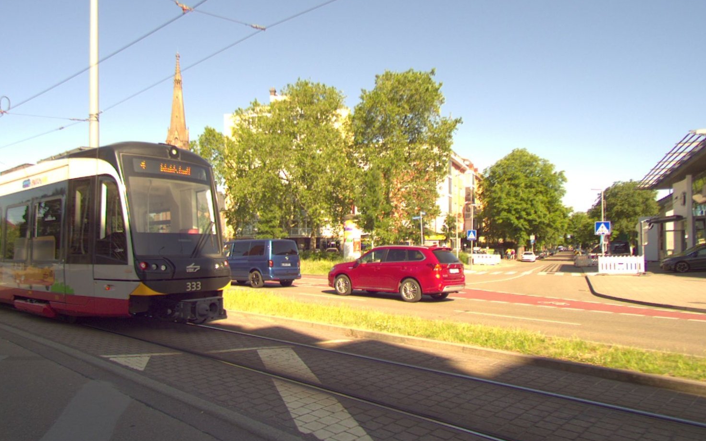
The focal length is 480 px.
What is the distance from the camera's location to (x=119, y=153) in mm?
7670

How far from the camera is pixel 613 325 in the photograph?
31.9ft

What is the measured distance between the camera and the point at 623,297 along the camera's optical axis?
1662 cm

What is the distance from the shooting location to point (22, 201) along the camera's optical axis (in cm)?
989

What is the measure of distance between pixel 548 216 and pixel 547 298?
6621cm

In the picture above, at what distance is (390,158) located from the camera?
4173 centimetres

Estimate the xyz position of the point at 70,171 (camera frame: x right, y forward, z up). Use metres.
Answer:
(-5.16, 8.37, 0.89)

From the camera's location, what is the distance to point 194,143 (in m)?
8.42

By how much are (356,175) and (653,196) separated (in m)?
46.4

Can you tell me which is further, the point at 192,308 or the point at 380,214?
the point at 380,214

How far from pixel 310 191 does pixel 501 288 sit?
2941cm

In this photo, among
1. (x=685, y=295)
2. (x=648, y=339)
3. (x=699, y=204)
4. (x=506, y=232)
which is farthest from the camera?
(x=506, y=232)

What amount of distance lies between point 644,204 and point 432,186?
37.5 meters

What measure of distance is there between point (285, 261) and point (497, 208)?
6009 cm

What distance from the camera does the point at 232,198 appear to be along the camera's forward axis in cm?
900

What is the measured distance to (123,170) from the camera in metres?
7.77

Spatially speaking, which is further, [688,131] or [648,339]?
[688,131]

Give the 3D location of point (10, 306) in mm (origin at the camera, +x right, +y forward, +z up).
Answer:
(-9265, 12095, -2245)

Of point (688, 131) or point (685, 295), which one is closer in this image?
point (685, 295)

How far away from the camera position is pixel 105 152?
25.8 ft

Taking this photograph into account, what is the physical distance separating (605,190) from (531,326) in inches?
2765

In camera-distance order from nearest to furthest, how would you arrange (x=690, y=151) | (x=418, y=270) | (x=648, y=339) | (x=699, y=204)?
(x=648, y=339)
(x=418, y=270)
(x=690, y=151)
(x=699, y=204)

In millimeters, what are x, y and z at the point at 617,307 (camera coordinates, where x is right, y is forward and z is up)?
(7005, 13440, -2267)
